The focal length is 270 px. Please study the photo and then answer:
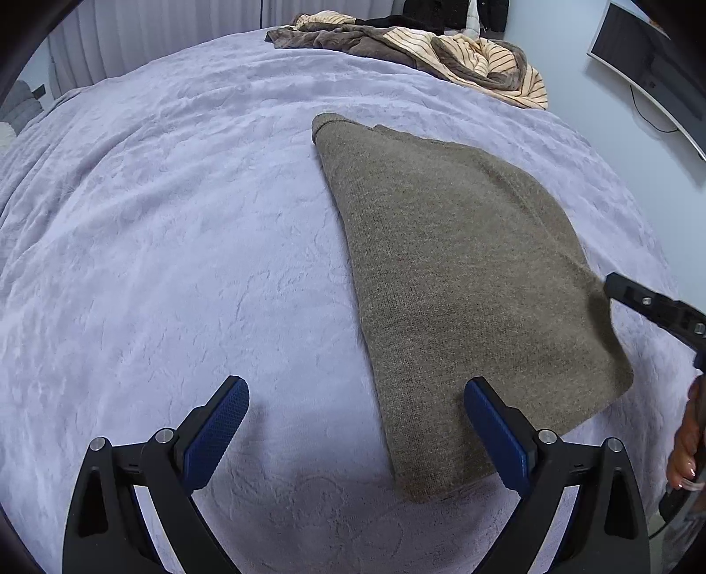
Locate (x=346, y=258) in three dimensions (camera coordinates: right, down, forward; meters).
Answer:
(-0.006, -0.030, 0.187)

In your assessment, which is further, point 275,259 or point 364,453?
point 275,259

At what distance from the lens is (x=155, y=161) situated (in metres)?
0.217

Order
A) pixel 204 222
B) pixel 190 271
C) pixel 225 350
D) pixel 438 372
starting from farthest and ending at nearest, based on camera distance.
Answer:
pixel 204 222 > pixel 190 271 > pixel 225 350 > pixel 438 372

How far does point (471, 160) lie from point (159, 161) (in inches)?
12.96

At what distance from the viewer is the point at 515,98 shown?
360 millimetres

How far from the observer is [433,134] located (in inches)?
10.47

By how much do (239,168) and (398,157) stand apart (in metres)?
0.151

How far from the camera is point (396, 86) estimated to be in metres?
0.304

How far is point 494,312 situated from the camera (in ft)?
0.422

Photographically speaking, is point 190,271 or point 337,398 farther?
point 190,271

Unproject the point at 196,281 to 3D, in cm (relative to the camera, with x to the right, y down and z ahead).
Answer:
(-11.2, -1.4, 16.8)

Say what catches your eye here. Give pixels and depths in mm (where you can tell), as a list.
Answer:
- lavender bed cover (176,243): 183 mm
- screen (649,66)
- olive-brown knitted sweater (463,287): 132 mm

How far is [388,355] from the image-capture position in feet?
0.418

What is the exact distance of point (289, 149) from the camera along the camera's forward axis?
0.771 feet

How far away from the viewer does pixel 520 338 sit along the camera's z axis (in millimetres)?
126

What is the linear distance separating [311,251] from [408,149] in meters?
0.117

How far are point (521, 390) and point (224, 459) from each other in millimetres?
159
